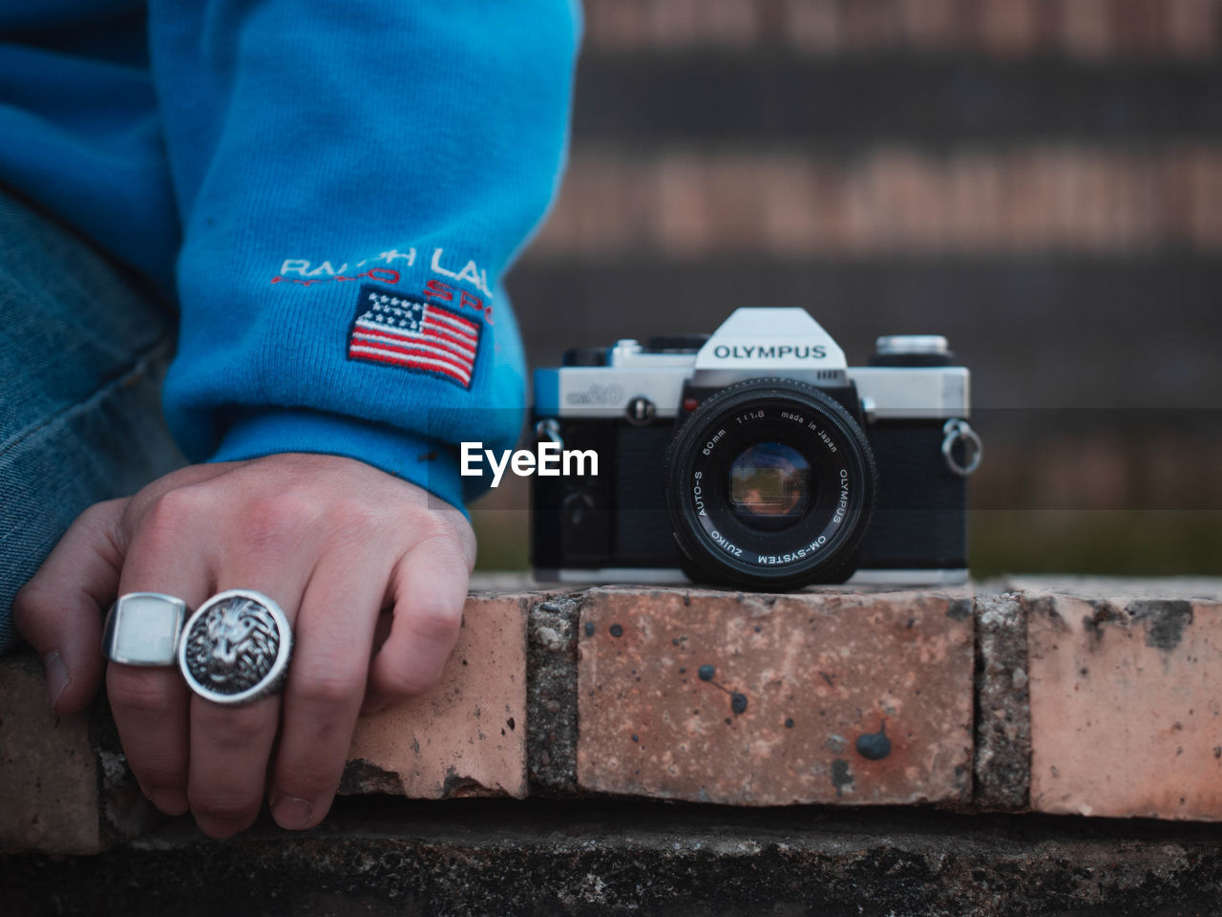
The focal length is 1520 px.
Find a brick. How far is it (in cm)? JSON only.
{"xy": [775, 698], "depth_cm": 41.4}
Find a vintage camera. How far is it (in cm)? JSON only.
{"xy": [755, 458], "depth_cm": 46.1}
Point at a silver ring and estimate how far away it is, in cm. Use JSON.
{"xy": [236, 649], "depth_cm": 36.0}
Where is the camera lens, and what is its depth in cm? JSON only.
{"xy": [771, 487], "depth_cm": 46.0}
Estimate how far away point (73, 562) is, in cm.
39.3
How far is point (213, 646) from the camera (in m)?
0.361
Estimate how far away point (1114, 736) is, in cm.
41.3
